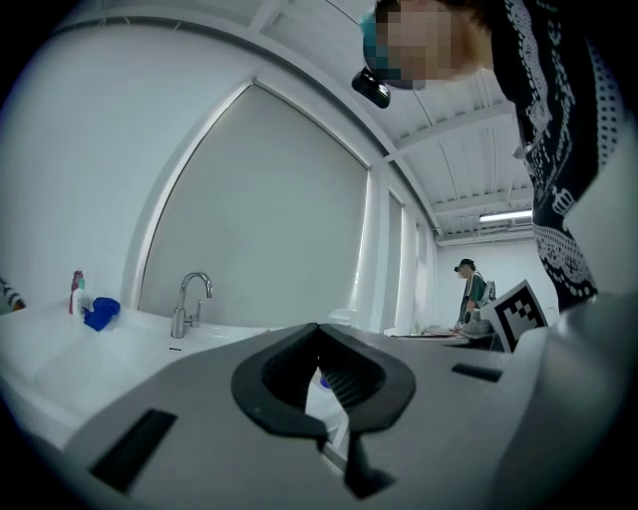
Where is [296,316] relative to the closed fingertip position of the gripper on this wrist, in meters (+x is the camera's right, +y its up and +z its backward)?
(-0.150, -0.379, -0.866)

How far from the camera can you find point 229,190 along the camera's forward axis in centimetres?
73.9

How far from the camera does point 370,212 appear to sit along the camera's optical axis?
5.169ft

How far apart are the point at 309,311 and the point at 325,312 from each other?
0.543 feet

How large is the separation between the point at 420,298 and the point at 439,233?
6.529 ft

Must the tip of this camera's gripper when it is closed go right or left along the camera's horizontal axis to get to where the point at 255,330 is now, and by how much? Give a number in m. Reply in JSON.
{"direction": "left", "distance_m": 0.291}

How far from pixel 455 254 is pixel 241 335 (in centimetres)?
432.4

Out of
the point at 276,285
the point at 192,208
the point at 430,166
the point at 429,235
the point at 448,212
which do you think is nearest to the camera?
the point at 192,208

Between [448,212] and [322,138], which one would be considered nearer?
[322,138]

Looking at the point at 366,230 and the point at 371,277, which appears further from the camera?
the point at 366,230

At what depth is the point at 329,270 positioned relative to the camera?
1.20 meters

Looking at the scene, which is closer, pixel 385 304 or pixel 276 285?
pixel 276 285

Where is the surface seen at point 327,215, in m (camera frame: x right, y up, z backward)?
(0.084, 0.314, -1.217)

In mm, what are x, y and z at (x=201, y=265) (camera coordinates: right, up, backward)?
(-577, -61, -640)

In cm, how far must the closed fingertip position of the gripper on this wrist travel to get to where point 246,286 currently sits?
79.4

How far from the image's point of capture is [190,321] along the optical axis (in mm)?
426

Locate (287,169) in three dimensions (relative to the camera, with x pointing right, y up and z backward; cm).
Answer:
(-21.4, 60.5, -98.9)

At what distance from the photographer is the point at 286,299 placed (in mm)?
939

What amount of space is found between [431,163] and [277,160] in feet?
7.58

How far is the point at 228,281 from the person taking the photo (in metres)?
0.72

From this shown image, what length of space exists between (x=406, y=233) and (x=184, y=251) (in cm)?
271.9

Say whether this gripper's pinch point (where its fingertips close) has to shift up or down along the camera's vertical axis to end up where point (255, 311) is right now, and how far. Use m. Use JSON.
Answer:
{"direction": "down", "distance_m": 0.284}

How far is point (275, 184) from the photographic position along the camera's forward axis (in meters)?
0.93

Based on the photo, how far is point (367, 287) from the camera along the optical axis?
4.472 feet

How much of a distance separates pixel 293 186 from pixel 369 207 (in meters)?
0.96

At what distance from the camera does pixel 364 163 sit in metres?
1.68

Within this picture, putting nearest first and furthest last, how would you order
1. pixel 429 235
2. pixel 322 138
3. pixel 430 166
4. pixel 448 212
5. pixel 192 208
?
pixel 192 208 → pixel 322 138 → pixel 430 166 → pixel 448 212 → pixel 429 235
